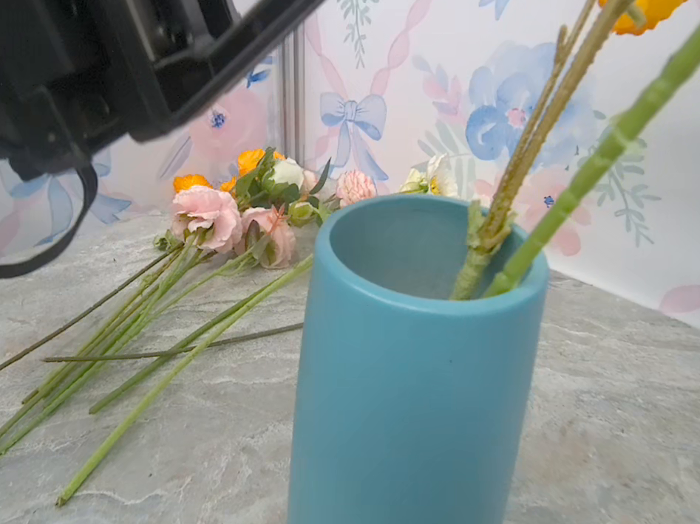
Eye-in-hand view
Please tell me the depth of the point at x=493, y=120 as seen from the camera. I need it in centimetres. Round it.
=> 64 centimetres
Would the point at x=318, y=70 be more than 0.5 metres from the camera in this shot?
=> yes
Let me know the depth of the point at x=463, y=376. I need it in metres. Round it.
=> 0.14 metres
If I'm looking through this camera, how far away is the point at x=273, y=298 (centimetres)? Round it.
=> 52 centimetres
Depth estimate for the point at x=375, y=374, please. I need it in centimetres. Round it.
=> 14 centimetres
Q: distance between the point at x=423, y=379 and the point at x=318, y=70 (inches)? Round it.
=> 30 inches
